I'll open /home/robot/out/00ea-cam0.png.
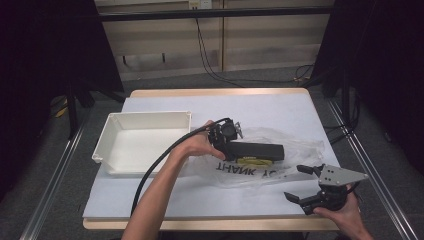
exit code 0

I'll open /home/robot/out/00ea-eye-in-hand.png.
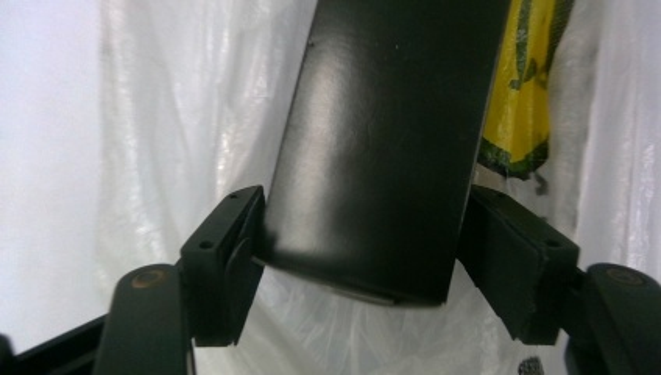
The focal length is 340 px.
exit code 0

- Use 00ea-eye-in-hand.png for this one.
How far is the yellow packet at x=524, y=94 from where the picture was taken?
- About 0.129 m.
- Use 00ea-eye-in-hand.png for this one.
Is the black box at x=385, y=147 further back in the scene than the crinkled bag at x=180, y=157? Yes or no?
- No.
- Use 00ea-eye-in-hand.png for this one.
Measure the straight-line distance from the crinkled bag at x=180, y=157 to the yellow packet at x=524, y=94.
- About 0.143 m.
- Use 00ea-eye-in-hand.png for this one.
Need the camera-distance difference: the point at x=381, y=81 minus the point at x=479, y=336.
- About -0.056 m.
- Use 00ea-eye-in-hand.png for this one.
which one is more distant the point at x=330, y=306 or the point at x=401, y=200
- The point at x=330, y=306.
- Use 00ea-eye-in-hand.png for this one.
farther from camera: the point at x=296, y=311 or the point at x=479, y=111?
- The point at x=296, y=311.
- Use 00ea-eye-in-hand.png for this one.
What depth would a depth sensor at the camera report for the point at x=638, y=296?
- About 0.058 m.
